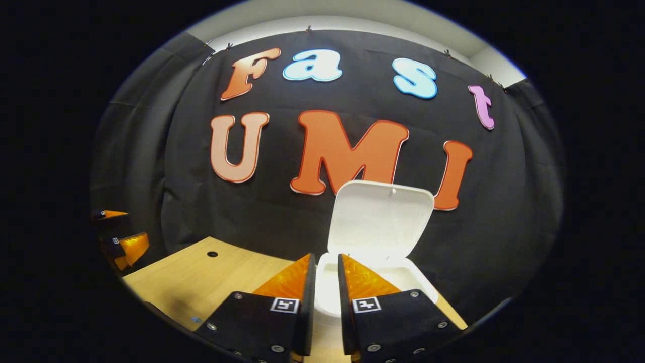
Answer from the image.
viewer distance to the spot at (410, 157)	47.5cm
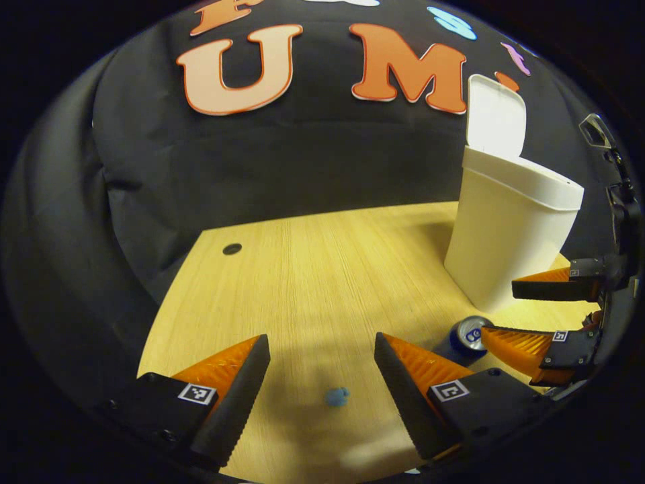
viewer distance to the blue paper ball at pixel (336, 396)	18.9cm
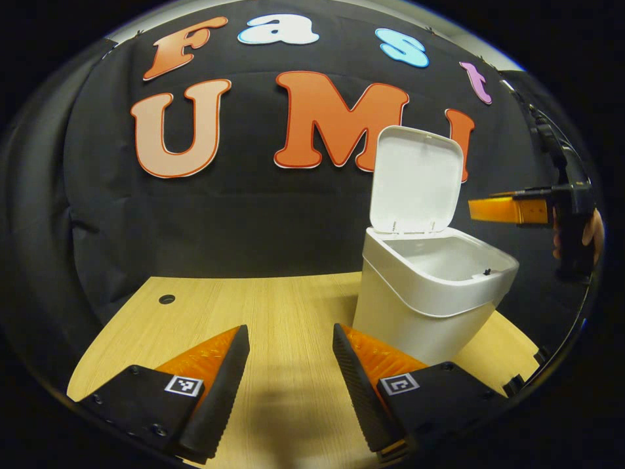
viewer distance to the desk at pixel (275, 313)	49.0cm
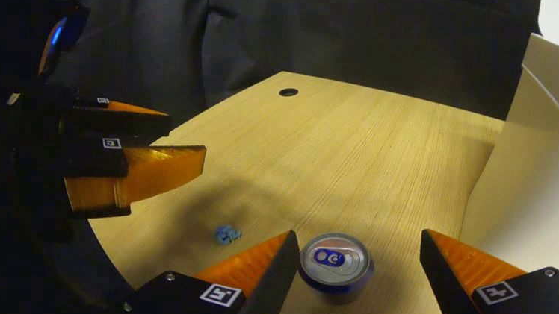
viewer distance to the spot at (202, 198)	37.4cm
